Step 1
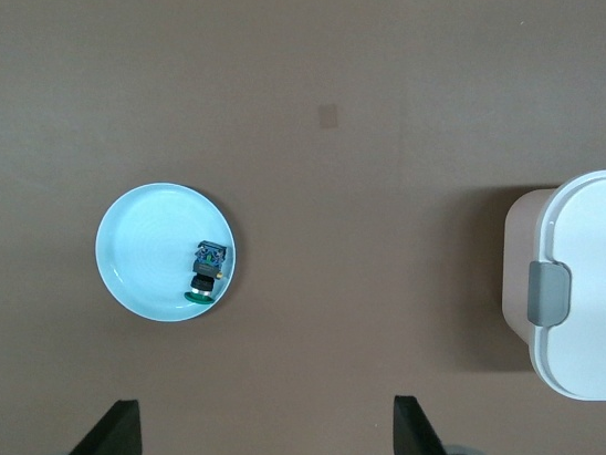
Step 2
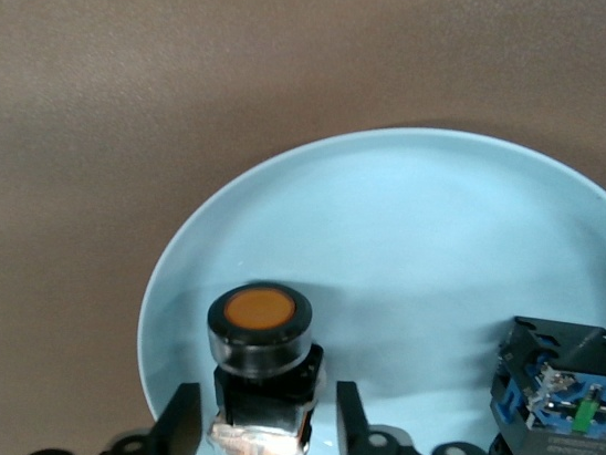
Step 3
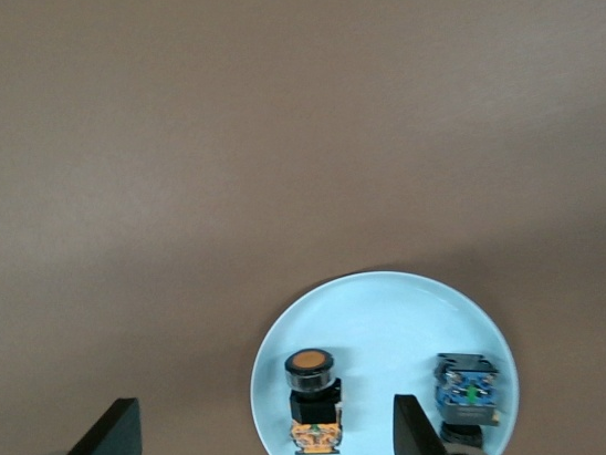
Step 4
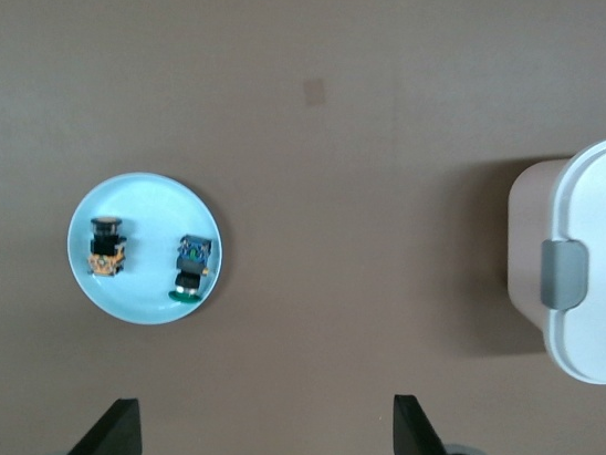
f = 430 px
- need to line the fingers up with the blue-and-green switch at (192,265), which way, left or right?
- left
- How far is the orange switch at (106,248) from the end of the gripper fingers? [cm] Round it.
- 40 cm
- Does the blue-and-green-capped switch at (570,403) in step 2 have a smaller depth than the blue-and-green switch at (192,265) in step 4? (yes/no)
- yes
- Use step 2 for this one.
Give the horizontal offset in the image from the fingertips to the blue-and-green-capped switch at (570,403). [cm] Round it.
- right 10 cm
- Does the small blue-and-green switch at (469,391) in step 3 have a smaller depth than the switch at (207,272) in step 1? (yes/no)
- yes
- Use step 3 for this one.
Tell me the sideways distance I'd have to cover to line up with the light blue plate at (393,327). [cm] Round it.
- right 8 cm
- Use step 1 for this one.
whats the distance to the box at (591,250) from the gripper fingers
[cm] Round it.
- 39 cm
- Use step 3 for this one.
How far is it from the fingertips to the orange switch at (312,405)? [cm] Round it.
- 13 cm
